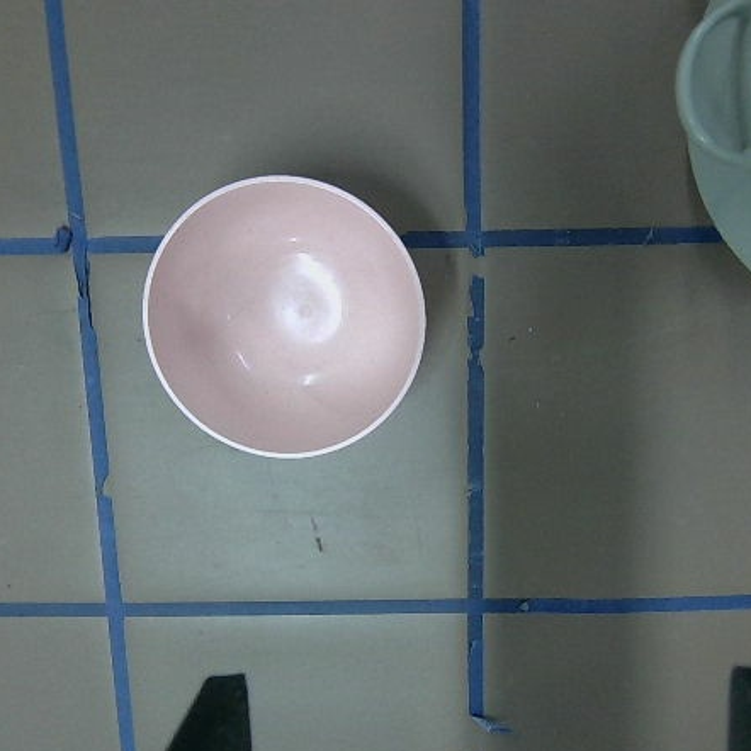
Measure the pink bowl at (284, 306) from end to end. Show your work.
Actual span ≈ 14.8 cm
Endpoints: (143, 316), (423, 316)
Span in pixels = 423 - 143 = 280 px
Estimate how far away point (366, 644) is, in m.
0.530
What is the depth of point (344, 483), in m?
0.507
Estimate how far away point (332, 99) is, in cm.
45.9
